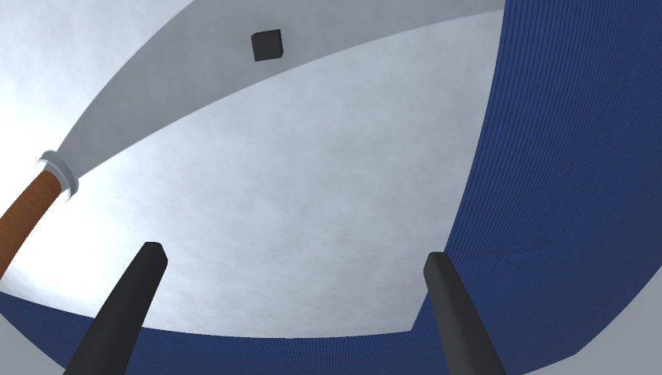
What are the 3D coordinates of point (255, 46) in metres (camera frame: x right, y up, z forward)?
(-0.076, 0.141, 0.280)

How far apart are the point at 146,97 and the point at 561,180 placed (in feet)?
5.629

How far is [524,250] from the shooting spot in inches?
62.74

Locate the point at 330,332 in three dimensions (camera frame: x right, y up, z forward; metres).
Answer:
(-0.002, -0.340, 0.672)

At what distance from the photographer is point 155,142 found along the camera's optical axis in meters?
0.363

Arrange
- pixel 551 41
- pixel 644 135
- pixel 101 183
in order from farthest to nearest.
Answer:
1. pixel 644 135
2. pixel 551 41
3. pixel 101 183

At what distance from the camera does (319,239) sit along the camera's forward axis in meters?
0.482

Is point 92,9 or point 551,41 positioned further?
point 551,41

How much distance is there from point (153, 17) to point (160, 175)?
218 millimetres

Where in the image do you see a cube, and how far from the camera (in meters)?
(267, 45), 0.281 meters

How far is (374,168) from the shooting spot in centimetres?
40.8

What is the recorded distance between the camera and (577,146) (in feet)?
3.830

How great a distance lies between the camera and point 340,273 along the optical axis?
537 mm

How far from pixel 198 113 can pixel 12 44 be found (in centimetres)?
34.4

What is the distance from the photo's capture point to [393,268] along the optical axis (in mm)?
537

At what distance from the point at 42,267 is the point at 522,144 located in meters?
1.738

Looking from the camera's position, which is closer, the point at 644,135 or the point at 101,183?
the point at 101,183

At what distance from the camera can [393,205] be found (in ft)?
1.469
